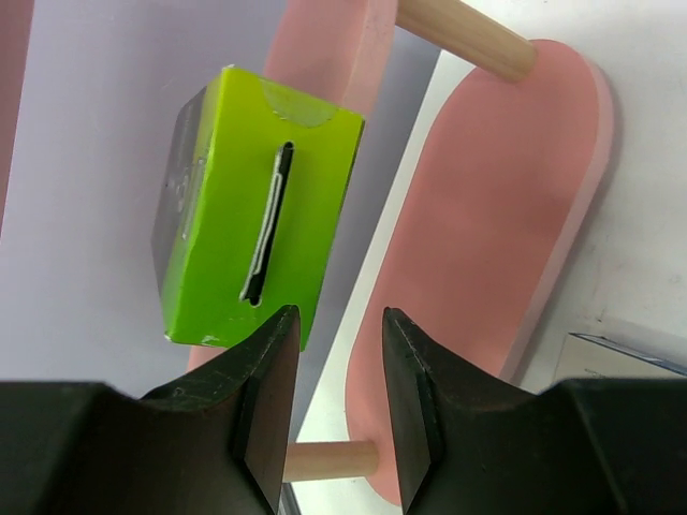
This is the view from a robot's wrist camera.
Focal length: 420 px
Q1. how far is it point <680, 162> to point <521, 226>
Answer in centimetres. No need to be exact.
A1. approx. 9 cm

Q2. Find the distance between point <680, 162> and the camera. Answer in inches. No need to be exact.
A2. approx. 9 in

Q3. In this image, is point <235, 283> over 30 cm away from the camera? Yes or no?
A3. no

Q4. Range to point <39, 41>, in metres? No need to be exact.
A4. approx. 0.36 m

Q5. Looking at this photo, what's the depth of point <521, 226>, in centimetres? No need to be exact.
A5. approx. 29 cm

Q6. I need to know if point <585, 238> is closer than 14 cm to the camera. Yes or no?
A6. no

